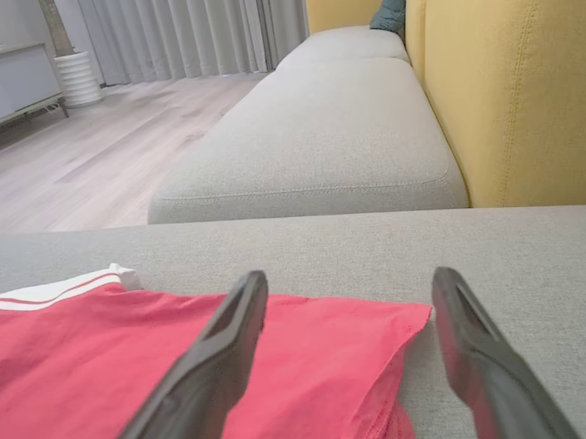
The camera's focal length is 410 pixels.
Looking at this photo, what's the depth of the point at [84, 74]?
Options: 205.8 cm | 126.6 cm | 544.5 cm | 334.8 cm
334.8 cm
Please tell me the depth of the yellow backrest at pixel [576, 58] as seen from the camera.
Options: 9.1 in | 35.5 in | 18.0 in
18.0 in
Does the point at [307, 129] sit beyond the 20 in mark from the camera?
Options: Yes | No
Yes
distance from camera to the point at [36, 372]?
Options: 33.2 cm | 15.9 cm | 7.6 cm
33.2 cm
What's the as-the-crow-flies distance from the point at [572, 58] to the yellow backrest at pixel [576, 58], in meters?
0.005 m
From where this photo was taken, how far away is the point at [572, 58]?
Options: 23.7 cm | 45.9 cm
45.9 cm
